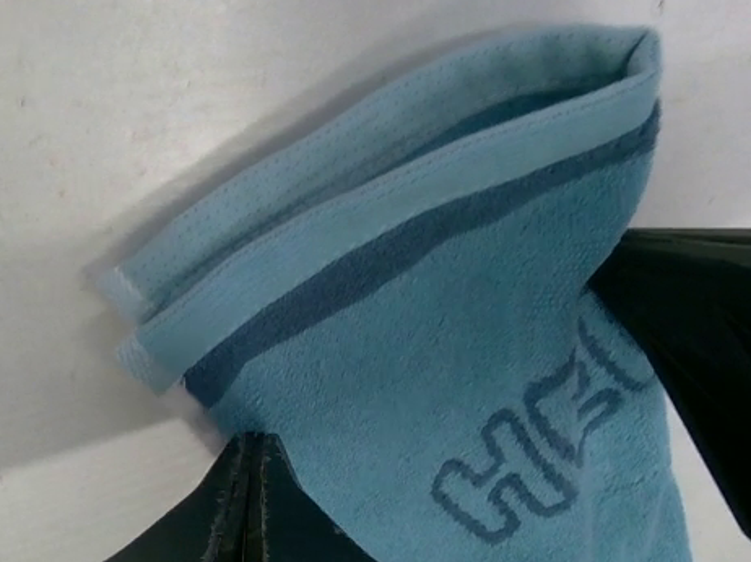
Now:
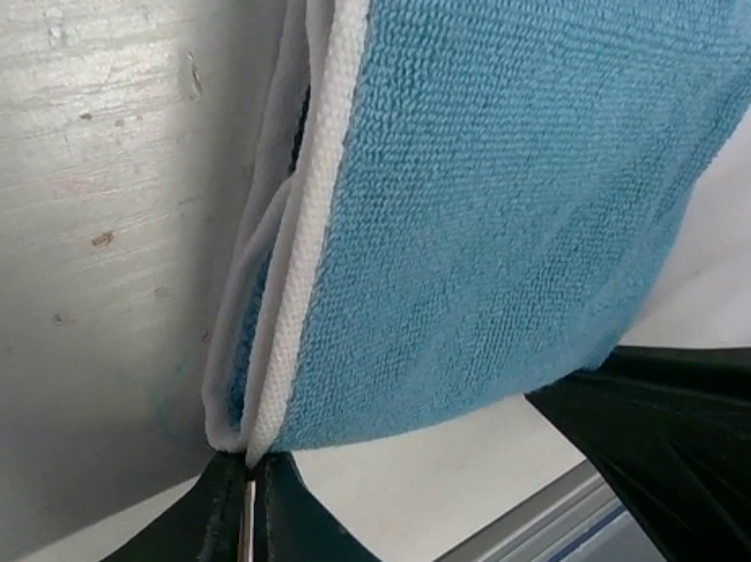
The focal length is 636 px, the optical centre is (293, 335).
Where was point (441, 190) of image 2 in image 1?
out of view
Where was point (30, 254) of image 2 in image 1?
out of view
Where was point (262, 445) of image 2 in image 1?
moved
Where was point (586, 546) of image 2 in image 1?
out of view
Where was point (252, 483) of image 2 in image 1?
on the gripper
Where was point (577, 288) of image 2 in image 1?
out of view
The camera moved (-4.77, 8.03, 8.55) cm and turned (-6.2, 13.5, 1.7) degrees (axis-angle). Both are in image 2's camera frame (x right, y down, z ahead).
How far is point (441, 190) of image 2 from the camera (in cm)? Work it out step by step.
Same point in image 1: out of view, so can't triangulate
Estimated depth ≈ 11.1 cm
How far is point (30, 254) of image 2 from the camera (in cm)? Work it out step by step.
Same point in image 1: out of view, so can't triangulate
Estimated depth ≈ 9.7 cm
